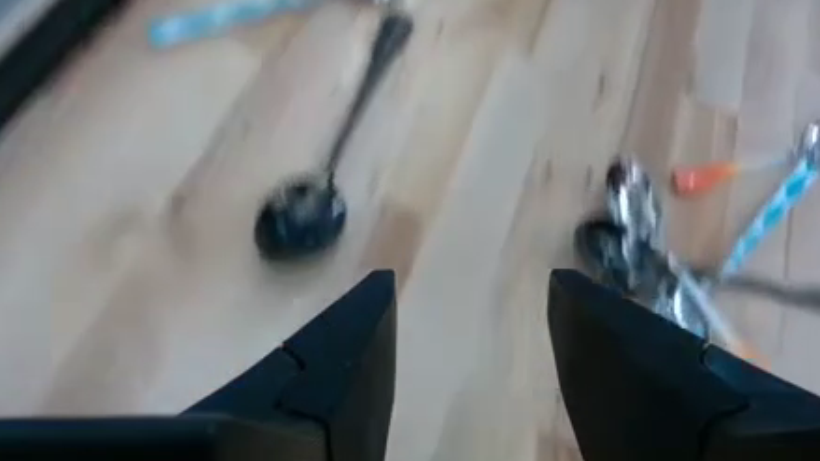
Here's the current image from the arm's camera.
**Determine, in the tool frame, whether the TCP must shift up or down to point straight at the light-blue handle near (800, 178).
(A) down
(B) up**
(A)

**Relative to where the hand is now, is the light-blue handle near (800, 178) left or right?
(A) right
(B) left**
(A)

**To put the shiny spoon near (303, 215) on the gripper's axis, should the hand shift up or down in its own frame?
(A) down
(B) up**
(A)

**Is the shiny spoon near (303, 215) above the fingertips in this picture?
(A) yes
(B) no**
(A)

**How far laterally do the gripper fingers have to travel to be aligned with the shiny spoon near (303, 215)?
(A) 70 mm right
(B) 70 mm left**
(B)

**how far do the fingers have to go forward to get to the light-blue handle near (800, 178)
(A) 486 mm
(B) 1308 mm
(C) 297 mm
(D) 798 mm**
(C)

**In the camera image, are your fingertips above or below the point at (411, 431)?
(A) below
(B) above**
(B)

